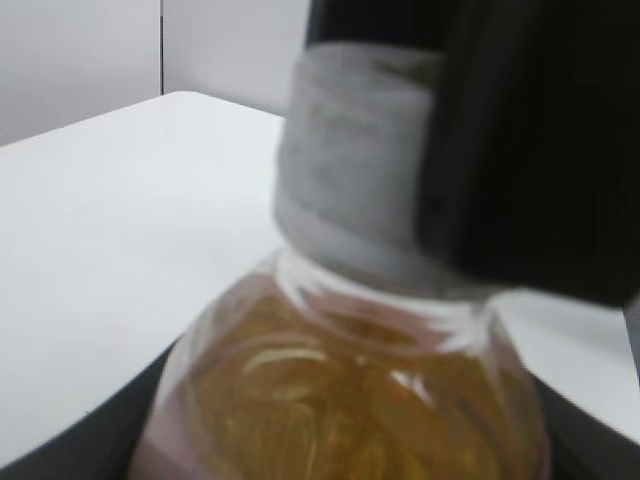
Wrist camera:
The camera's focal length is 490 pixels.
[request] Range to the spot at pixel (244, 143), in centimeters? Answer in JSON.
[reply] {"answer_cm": 56.3}
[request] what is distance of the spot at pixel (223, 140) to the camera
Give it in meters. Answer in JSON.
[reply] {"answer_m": 0.559}
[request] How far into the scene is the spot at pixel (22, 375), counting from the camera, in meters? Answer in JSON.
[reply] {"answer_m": 0.238}
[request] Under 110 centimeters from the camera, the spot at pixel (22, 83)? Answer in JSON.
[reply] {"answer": true}
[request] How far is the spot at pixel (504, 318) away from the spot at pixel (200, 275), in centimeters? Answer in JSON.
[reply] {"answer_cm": 20.9}
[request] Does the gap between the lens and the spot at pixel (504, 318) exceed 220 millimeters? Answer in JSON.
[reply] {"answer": true}
